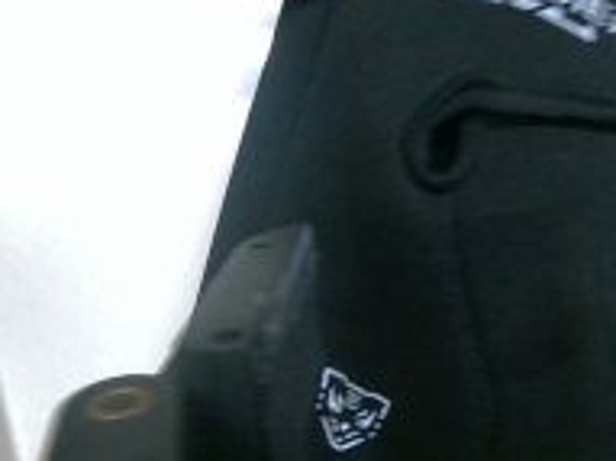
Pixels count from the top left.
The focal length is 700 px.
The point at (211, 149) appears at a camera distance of 15.4 cm.
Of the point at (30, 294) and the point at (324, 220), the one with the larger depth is the point at (30, 294).
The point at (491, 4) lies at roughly 12.1 cm from the camera.
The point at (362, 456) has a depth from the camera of 11.8 cm.
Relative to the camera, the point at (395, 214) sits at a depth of 11.8 cm.
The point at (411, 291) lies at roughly 11.7 cm from the camera.
